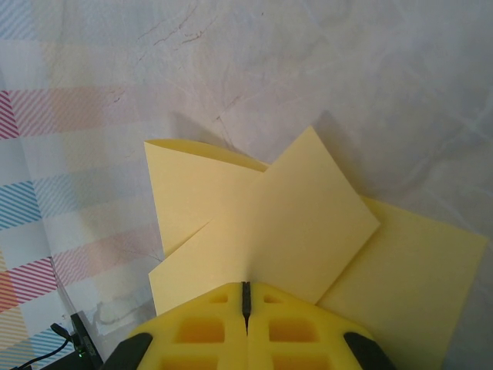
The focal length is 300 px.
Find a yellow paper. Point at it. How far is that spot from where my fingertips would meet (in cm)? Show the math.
Where the fingertips would meet: pixel (247, 300), depth ~ 9.3 cm
Yellow paper: pixel (293, 229), depth ~ 7.2 cm
Forward = object depth - fingertip depth = 7.2 - 9.3 = -2.1 cm
Right of the fingertips ~ 1.1 cm
Down from the fingertips ~ -2.5 cm
Straight-line distance = sqrt(forward**2 + right**2 + down**2) = sqrt((-2.1)**2 + 1.1**2 + (-2.5)**2) = 3.4 cm
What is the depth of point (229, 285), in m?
0.09
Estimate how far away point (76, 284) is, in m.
0.42
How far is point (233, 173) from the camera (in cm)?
8.1
